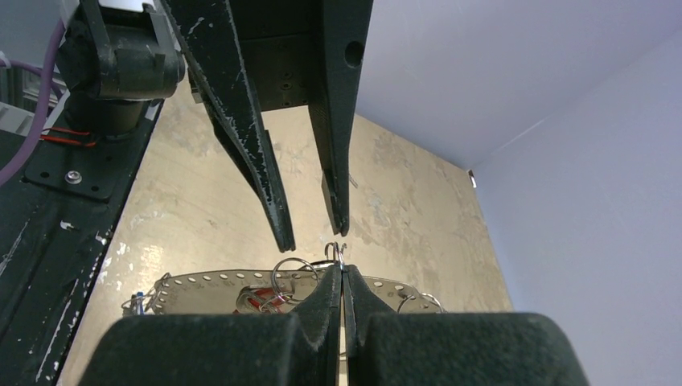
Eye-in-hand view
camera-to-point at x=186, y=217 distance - 39.9 cm
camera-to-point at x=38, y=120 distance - 33.4 cm
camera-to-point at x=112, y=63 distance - 28.6 cm
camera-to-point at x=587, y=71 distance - 72.7 cm
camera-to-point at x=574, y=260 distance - 67.7 cm
